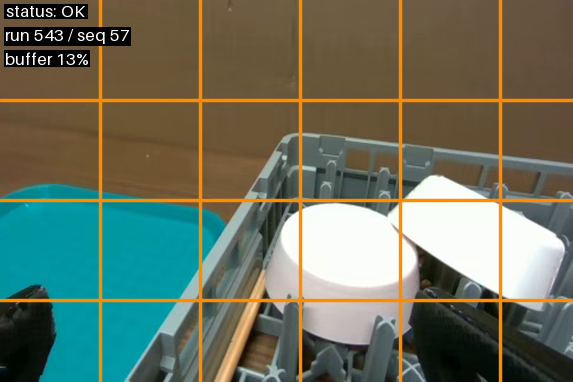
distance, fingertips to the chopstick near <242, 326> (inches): 8
